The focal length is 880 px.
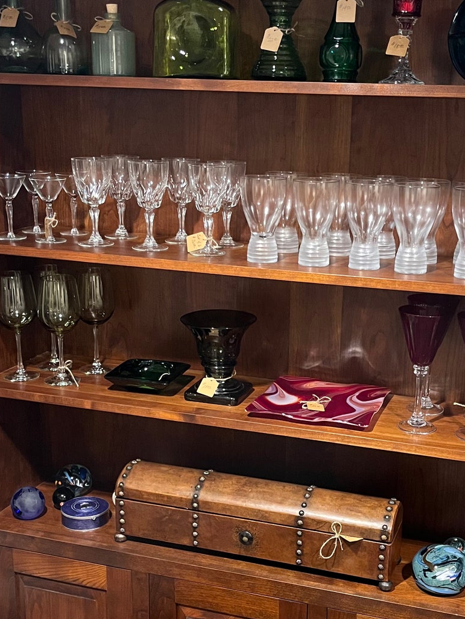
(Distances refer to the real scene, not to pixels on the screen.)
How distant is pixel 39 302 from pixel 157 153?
18.1 inches

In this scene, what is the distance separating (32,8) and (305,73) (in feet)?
2.30

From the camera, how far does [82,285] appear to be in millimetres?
2168

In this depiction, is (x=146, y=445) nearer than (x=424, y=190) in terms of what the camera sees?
No

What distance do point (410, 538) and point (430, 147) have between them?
0.93 m

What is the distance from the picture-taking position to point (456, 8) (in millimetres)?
1831

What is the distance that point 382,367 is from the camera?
6.75 feet

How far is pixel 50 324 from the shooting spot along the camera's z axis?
7.03 ft

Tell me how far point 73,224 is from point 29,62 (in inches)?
15.3

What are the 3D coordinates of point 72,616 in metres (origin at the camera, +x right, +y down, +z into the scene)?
(-0.39, 0.75, 2.12)

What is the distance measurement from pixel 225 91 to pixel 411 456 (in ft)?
3.06

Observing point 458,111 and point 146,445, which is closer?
point 458,111

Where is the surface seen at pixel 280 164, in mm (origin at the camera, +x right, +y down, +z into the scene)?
(112, -331, 2031)

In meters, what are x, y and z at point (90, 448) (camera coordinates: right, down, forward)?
(-0.38, 0.38, 2.37)

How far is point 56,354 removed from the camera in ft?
7.27

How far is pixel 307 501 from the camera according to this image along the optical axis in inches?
75.6

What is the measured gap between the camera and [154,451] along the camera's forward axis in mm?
2296

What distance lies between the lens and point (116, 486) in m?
2.16

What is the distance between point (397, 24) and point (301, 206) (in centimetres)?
43

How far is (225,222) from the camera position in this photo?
2057 millimetres

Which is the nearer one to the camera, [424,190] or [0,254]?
[424,190]
